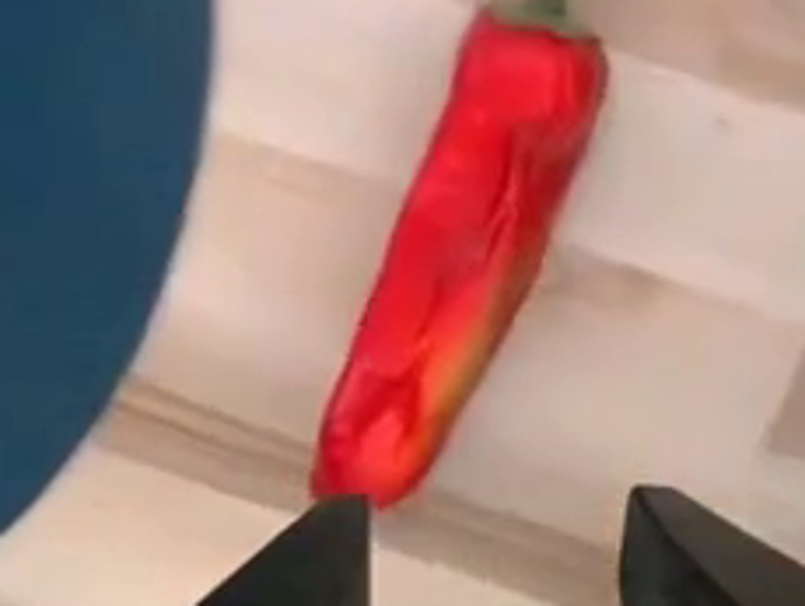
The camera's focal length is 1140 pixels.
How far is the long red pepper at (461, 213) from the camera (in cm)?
24.2
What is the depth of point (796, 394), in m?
0.264
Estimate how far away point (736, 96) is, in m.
0.249
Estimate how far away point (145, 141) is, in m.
0.266
